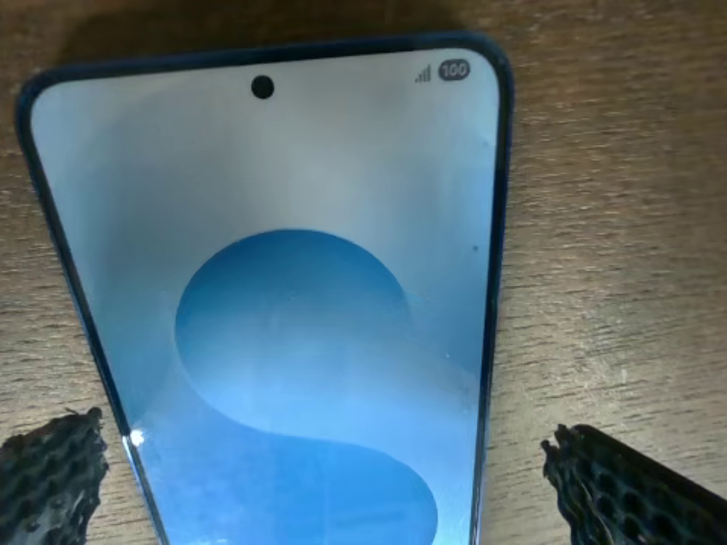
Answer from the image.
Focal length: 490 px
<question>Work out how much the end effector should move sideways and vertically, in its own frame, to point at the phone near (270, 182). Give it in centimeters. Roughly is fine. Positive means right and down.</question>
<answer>(-1, -5)</answer>
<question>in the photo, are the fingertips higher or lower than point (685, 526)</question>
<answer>higher</answer>
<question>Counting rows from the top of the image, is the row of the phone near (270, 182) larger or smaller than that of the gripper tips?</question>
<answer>smaller</answer>
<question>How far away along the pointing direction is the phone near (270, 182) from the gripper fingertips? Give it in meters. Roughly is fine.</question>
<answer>0.01</answer>
